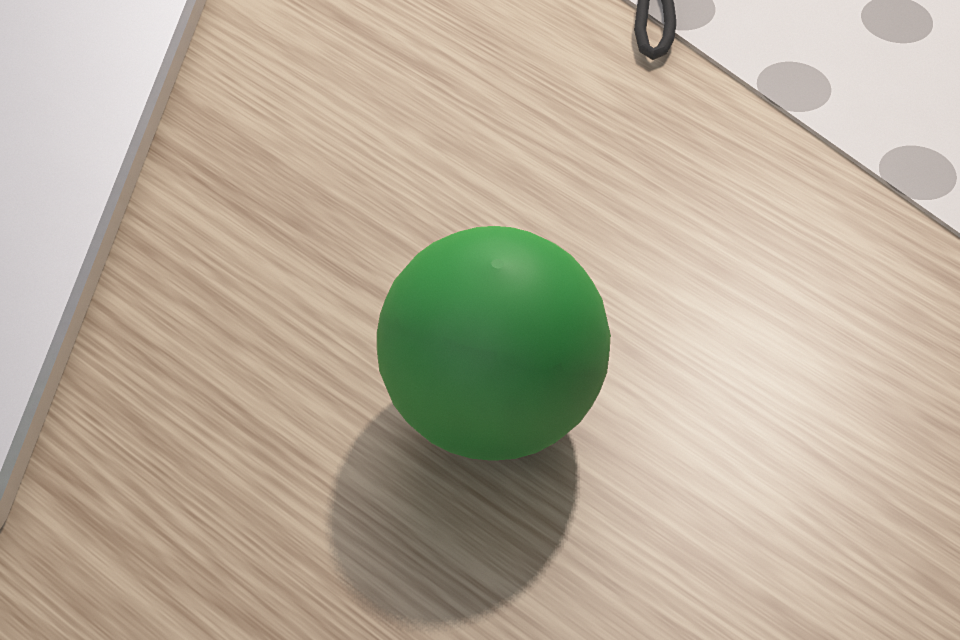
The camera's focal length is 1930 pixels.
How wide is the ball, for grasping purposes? roughly 55 mm
